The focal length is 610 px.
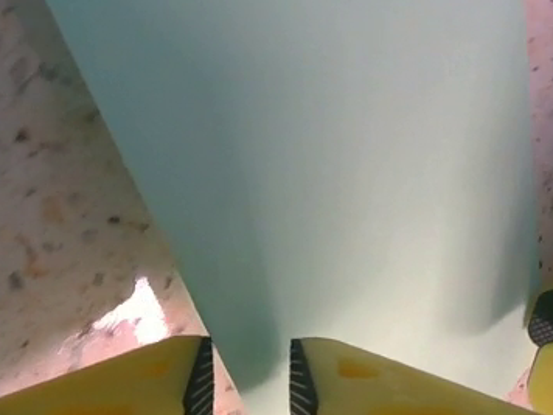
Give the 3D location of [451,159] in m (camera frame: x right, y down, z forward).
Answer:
(0.038, -0.011, 0.134)

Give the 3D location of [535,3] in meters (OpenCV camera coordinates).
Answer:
(0.058, -0.045, 0.133)

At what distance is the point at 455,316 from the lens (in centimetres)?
15.4

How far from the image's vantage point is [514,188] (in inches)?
5.96

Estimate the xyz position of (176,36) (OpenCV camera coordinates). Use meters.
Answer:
(-0.016, -0.027, 0.092)

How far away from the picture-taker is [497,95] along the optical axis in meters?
0.14

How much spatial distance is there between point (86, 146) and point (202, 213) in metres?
0.02

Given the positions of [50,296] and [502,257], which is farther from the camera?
[502,257]

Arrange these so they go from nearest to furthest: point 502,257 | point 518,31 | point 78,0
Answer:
point 78,0
point 518,31
point 502,257

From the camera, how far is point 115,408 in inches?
2.74

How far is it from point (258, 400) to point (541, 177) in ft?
0.29

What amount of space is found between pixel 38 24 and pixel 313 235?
0.07 m

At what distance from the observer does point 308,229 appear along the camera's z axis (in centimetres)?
11.9

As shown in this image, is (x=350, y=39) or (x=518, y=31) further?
(x=518, y=31)

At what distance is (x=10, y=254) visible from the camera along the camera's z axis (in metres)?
0.09

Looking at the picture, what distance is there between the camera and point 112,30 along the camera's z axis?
8.6 centimetres

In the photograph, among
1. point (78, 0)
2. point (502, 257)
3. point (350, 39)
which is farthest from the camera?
point (502, 257)

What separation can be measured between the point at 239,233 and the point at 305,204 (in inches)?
0.57

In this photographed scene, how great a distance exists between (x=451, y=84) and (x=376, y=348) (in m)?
0.06

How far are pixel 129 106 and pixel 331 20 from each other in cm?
4.0

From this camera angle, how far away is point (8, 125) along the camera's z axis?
0.08m

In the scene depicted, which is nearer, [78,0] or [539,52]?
[78,0]

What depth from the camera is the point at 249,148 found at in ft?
0.35
